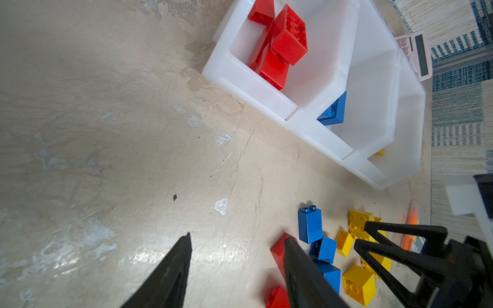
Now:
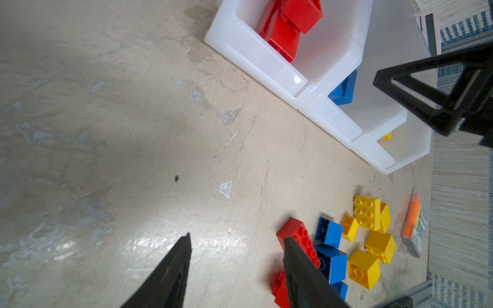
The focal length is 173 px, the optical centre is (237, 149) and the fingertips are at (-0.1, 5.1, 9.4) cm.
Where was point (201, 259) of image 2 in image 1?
[197, 274]
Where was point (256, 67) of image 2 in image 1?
[248, 95]
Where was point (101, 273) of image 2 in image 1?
[103, 288]
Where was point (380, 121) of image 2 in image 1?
[369, 140]
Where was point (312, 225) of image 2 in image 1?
[306, 240]
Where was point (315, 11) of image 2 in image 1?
[301, 47]
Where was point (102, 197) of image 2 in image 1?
[107, 216]
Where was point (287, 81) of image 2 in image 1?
[278, 106]
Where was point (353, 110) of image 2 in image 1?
[344, 129]
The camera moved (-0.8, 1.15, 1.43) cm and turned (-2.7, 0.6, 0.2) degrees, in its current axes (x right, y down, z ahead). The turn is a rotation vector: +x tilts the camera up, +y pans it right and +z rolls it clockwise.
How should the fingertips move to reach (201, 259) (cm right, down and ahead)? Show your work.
In image 1: (197, 274)
Lens distortion: small
With the camera's turn undone = (197, 274) rotated by (2.7, -0.6, -0.2) degrees = (197, 262)
Disparity in x = 197 − 201 = -4 px, too small to triangulate
Depth by eye ≈ 16.7 cm
Right of the camera ≈ -3.5 cm
Down from the camera ≈ 10.0 cm
Offset = (right, down, depth) − fingertips = (-3.5, 10.0, 16.7) − (-0.1, 5.1, 9.4) = (-3.4, 4.9, 7.3) cm
Between the fingers? no
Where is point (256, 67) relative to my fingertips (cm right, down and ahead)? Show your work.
In image 1: (248, 95)
Lens distortion: small
With the camera's turn undone = (248, 95) rotated by (2.7, -0.6, -0.2) degrees = (246, 86)
Disparity in y = 86 − 67 = 19 px
Pixels from centre = 86 − 149 = -63 px
Depth = (focal length × move down − pixels from centre × move ahead) / disparity = (173 × 1.15 − (-63) × 1.43) / 19 = (198.95 − (-90.09)) / 19 = 289.04 / 19 = 15.2 cm
Right of the camera ≈ 1.6 cm
Down from the camera ≈ -6.8 cm
Offset = (right, down, depth) − fingertips = (1.6, -6.8, 15.2) − (-0.1, 5.1, 9.4) = (1.7, -11.9, 5.8) cm
Between the fingers? no
